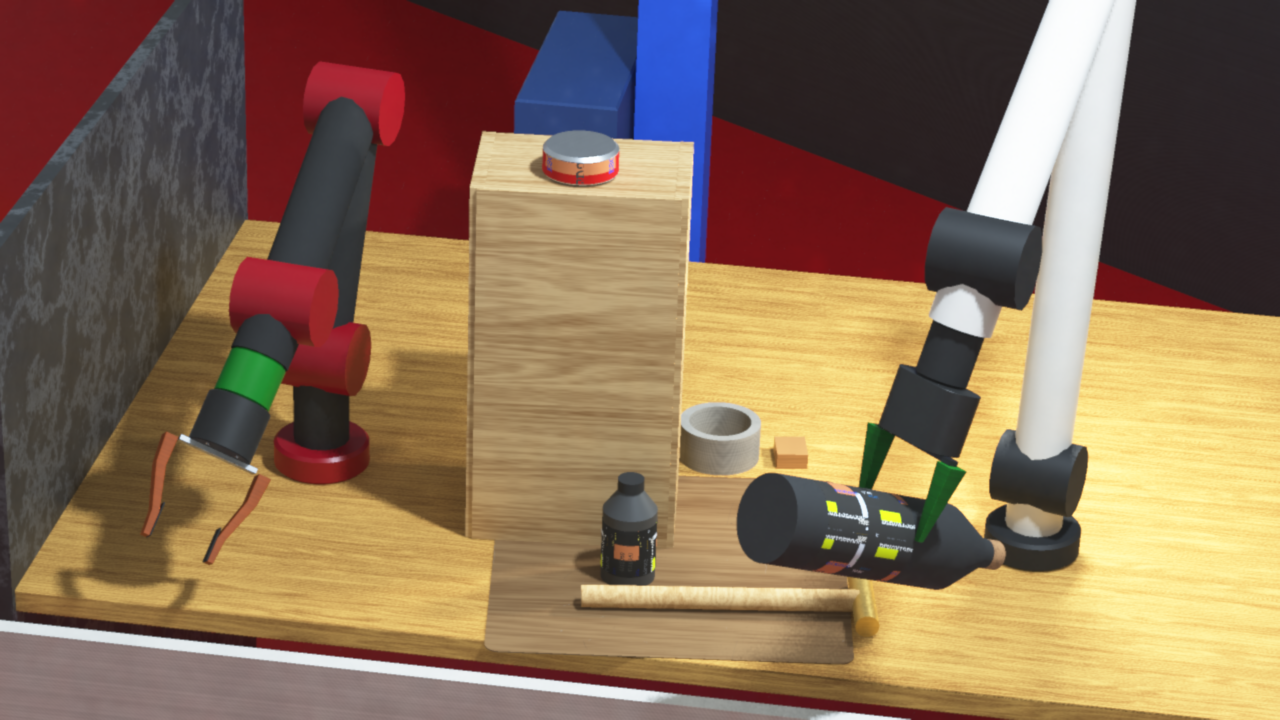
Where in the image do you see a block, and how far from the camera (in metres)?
(790, 452), 3.975 metres

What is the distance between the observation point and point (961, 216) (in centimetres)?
318.6

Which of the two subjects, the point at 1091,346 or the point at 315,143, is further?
the point at 1091,346

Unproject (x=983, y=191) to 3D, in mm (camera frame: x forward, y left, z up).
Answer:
(3226, -336, 165)

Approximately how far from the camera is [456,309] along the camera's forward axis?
4339 millimetres

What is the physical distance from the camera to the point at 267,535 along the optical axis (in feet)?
12.44

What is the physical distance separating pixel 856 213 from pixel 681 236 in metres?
3.18

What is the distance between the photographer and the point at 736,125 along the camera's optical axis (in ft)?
23.50

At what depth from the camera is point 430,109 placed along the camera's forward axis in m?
7.18

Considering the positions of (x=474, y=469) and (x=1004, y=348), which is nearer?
(x=474, y=469)

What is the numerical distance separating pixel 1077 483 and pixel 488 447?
2.213 feet

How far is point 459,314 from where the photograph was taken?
4.33 m

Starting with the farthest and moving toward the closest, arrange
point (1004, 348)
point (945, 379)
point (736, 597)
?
point (1004, 348) → point (736, 597) → point (945, 379)

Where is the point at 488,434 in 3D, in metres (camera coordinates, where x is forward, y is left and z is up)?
(3.738, 0.172, -0.085)

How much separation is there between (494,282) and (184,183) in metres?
0.72

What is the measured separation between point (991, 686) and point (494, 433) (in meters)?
0.63

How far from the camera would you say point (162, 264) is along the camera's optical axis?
13.627ft

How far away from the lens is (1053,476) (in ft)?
12.24

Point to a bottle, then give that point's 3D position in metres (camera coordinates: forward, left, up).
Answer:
(857, 533), at (3.166, -0.209, -0.167)
